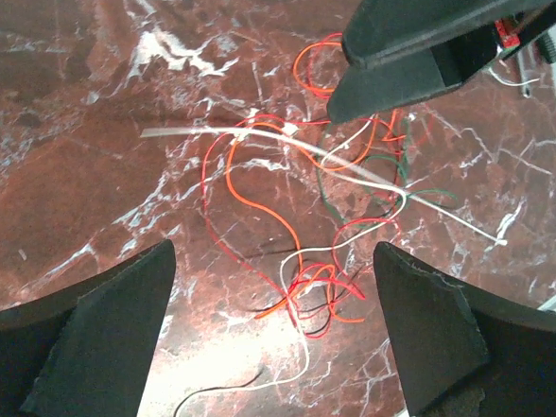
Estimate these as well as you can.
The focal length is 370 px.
Q1. Tell me how far into the scene pixel <34, 364> sits, measured from the camera.
A1. It's 64 millimeters away.

Q2. How far is pixel <396, 404> from me, looking through this camera?
A2. 405 millimeters from the camera.

Q3. I need the depth offset of pixel <373, 373> relative to pixel <130, 218>, please.
A3. It's 112 millimeters farther away.

Q4. Compare pixel <516, 79> with pixel <224, 189>: which one is closer to the camera?
A4. That's pixel <224, 189>.

Q5. What is the distance between the camera and pixel <191, 224>?
A5. The camera is 302 millimeters from pixel <191, 224>.

Q6. So how far is pixel <396, 404> from pixel <373, 373>?
A6. Best guess: 51 millimeters.

